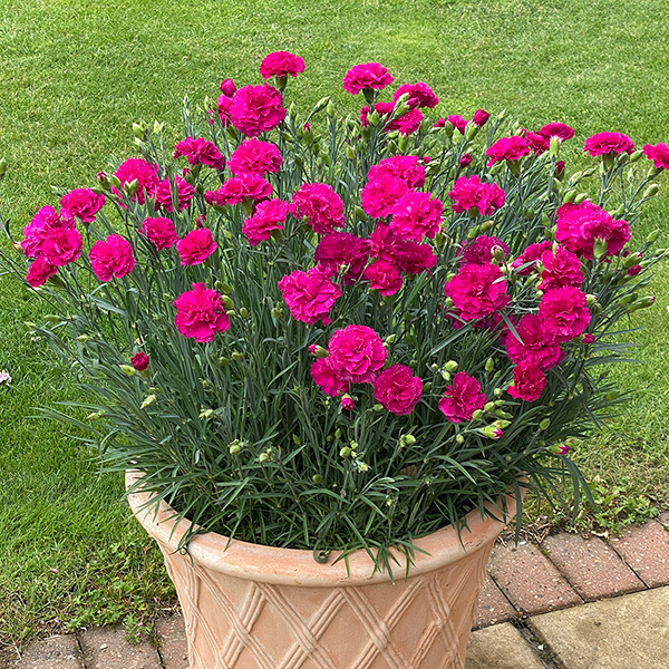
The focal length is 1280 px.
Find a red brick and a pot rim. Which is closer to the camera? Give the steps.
Red brick: pixel (591, 566), depth ≈ 174.0 cm
Pot rim: pixel (303, 560), depth ≈ 126.0 cm
Depths: 126.0 < 174.0
Answer: pot rim
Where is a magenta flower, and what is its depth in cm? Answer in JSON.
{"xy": [477, 291], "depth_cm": 112.8}
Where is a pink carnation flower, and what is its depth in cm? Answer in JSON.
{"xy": [590, 230], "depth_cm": 112.5}
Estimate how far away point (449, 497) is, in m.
1.317
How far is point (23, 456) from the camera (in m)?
1.905
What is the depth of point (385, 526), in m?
1.298
